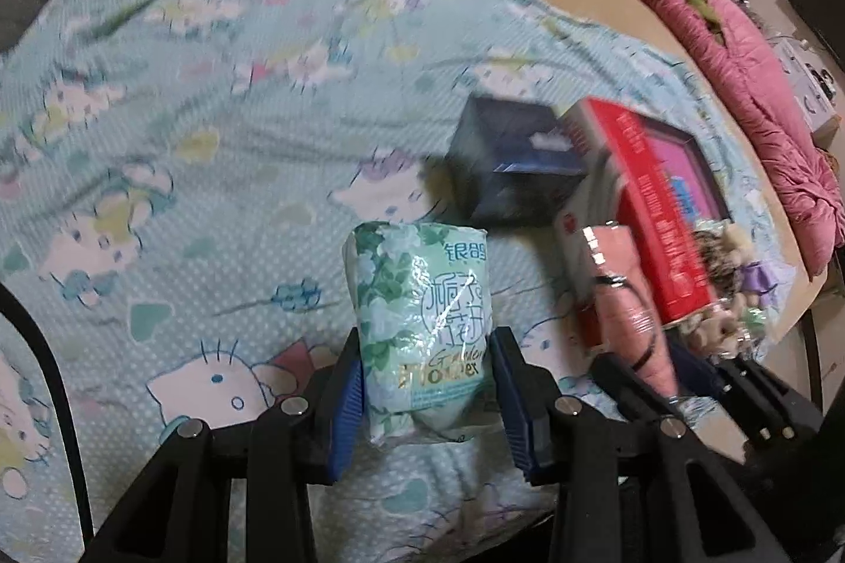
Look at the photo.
Longest visible extent of the green floral tissue pack in cm?
6.7
Camera-wise, the green floral tissue pack or the Hello Kitty sheet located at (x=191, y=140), which is closer?
green floral tissue pack
